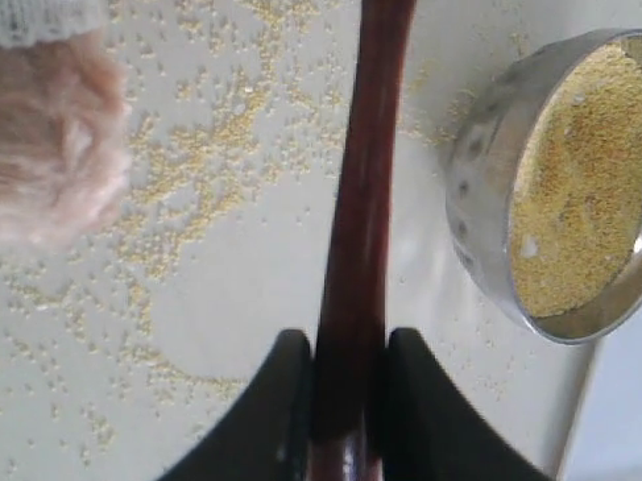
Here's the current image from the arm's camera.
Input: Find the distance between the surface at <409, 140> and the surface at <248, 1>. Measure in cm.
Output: Roughly 9.8 cm.
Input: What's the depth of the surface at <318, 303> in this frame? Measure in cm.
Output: Estimated at 29.3 cm.
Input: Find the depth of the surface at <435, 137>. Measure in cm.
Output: Somewhere near 30.1 cm.
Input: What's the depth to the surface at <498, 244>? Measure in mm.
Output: Estimated at 251 mm.
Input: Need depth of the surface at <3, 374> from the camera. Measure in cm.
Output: 22.8 cm or so.
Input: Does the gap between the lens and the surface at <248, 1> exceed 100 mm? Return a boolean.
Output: True
